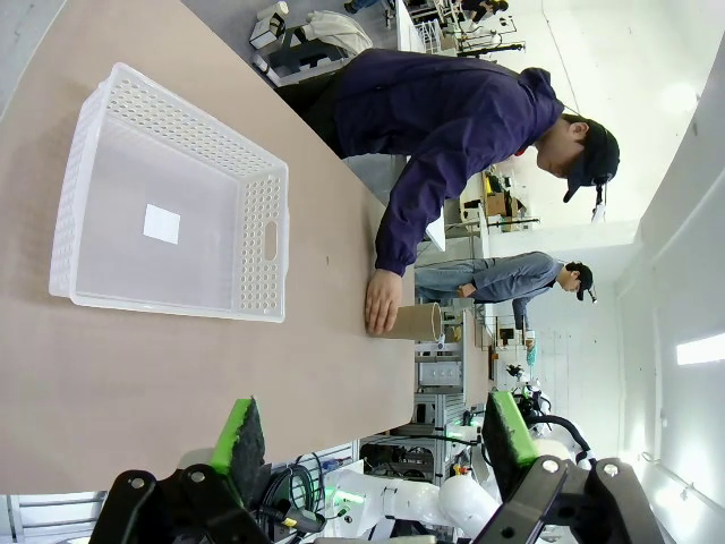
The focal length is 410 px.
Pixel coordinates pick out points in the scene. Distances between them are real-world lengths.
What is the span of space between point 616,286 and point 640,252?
88.1 cm

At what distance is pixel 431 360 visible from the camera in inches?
120.18

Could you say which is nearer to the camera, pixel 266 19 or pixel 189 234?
pixel 189 234

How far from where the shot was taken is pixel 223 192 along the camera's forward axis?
51.8cm

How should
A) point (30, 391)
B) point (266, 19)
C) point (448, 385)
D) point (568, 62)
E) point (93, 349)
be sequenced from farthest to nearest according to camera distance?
1. point (568, 62)
2. point (448, 385)
3. point (266, 19)
4. point (93, 349)
5. point (30, 391)

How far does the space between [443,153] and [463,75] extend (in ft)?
0.810

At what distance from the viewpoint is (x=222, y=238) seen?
0.512 m

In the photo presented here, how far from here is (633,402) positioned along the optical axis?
128.62 inches

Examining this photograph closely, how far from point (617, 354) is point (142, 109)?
475.7cm

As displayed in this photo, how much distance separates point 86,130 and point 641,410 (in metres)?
4.102

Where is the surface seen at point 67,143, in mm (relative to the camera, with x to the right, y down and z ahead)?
(-280, -127, 304)

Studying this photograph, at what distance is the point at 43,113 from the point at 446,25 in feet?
13.993

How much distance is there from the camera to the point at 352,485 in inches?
38.91

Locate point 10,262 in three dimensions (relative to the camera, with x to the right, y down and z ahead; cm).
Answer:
(-29.3, -1.3, 25.2)

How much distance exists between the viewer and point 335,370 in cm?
76.7

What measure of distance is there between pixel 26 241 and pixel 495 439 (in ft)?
1.217

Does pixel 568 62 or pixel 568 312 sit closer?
pixel 568 62

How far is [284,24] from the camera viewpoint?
2144 millimetres

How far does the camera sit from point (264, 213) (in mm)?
528

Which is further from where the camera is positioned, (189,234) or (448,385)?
(448,385)

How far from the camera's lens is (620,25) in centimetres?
323.1

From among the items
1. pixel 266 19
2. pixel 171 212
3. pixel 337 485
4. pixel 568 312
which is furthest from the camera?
pixel 568 312

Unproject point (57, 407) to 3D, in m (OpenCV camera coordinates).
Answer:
(-0.270, 0.115, 0.279)
